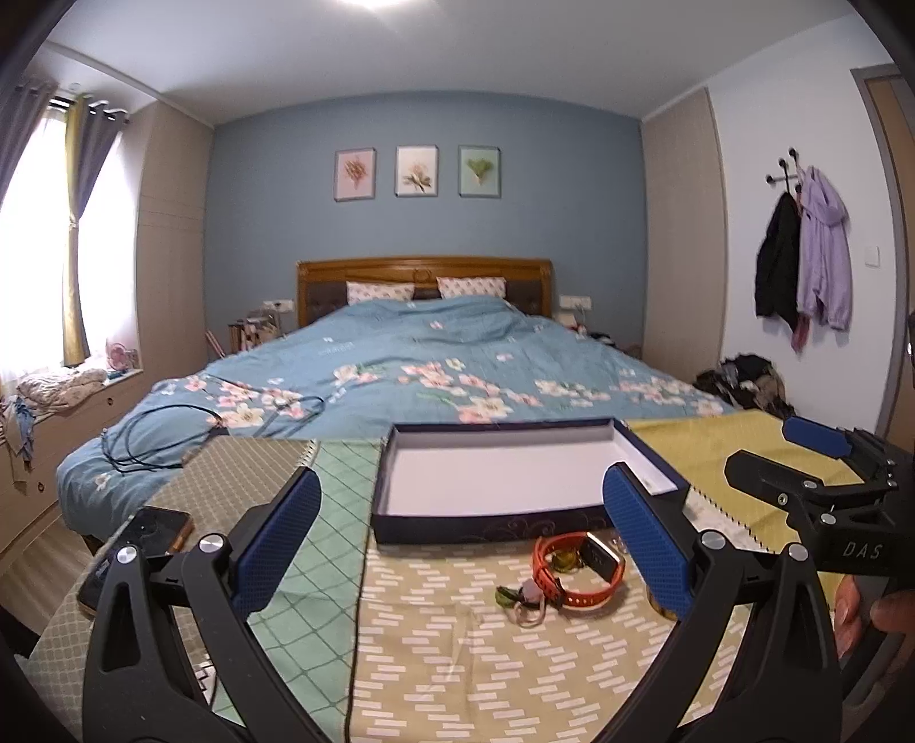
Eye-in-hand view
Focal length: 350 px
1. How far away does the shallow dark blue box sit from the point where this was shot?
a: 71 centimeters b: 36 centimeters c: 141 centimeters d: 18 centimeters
b
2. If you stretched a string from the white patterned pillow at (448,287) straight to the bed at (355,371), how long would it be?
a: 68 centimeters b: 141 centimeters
b
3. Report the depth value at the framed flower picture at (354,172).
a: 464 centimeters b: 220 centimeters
b
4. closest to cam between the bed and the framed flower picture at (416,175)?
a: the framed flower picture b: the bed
b
